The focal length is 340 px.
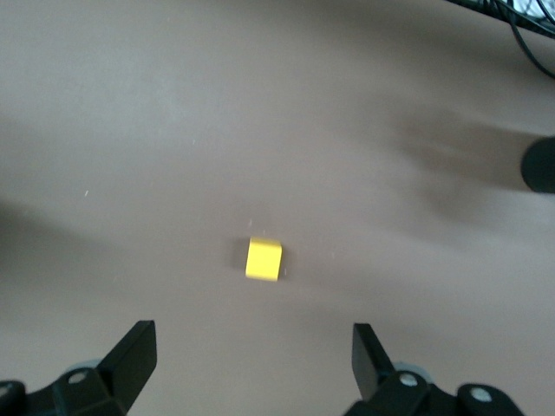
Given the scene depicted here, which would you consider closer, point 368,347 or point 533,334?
point 368,347

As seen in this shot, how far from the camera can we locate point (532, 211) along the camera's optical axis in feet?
1.846

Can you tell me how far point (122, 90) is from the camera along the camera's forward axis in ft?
1.712

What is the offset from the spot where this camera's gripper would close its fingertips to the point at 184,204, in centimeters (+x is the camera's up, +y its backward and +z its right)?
(6.7, -37.9, -14.3)

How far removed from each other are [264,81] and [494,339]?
59.2 centimetres

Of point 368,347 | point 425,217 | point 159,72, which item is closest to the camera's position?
point 368,347

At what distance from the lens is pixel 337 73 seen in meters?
0.530

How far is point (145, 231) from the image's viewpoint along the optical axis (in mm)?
545

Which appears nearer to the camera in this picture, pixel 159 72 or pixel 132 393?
pixel 132 393

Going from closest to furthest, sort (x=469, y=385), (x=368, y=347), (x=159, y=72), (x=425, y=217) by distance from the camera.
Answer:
(x=469, y=385) → (x=368, y=347) → (x=159, y=72) → (x=425, y=217)

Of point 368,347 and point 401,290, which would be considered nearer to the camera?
point 368,347

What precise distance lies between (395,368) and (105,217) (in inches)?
21.07

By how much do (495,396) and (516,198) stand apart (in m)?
0.579

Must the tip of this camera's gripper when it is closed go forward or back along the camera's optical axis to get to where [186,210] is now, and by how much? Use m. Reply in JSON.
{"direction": "forward", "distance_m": 0.380}

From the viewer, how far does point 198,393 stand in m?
0.576

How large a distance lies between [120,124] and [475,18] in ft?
1.930

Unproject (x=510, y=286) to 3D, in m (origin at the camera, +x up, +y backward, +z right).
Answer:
(-0.133, -0.575, 0.399)

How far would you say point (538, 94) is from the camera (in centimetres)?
54.3

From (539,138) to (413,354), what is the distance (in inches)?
16.64

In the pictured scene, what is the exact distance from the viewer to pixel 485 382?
1.939 ft

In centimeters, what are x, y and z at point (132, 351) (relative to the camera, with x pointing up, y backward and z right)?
(-5.4, -12.6, -5.6)

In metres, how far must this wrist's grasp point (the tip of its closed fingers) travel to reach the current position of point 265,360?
0.456

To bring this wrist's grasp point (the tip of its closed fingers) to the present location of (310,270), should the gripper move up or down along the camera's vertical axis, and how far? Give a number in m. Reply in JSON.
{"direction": "down", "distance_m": 0.043}

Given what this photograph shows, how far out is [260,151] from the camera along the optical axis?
53.8 cm

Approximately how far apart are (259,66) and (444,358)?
1.922ft

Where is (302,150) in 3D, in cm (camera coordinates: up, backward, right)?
(9.5, -54.0, 3.6)

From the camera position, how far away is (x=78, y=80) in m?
0.518
